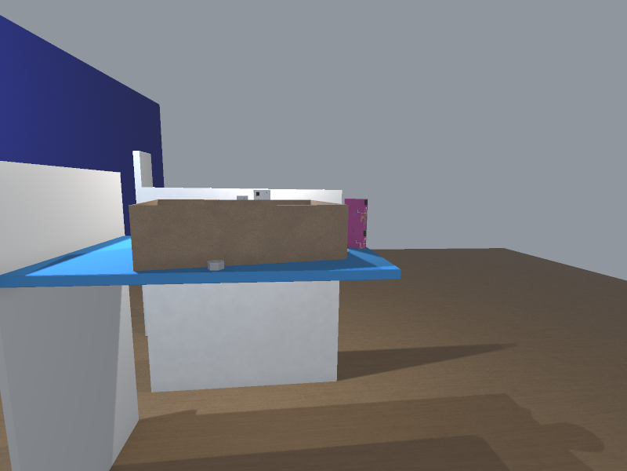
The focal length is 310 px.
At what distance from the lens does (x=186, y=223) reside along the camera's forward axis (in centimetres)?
83.7

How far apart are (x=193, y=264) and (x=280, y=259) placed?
23.9 centimetres

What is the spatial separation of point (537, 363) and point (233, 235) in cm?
225.8

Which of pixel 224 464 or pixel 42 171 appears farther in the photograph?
pixel 224 464

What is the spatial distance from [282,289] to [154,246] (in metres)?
0.990

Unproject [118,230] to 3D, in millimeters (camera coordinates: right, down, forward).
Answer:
(-833, -22, 1345)

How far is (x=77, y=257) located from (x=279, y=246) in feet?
2.037

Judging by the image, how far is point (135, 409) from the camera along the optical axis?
1495 millimetres

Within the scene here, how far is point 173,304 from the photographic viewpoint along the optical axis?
5.524ft

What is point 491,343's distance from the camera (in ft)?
7.729

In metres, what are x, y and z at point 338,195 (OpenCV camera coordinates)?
(0.134, -0.214, 1.701)

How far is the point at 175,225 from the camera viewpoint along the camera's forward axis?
2.724ft

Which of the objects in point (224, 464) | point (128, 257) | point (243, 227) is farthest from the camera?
point (224, 464)

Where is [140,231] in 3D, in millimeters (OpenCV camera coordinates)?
(-444, -9, 808)

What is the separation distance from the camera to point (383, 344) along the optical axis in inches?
91.34

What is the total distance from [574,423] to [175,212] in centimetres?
205.6

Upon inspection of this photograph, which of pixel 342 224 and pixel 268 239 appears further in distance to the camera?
pixel 342 224

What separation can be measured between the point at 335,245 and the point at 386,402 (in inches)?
46.00

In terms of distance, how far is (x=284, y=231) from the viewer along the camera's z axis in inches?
36.18

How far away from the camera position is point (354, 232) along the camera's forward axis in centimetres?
116.5

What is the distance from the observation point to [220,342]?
1.746m

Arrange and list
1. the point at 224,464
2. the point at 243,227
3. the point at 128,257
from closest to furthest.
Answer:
the point at 243,227, the point at 128,257, the point at 224,464
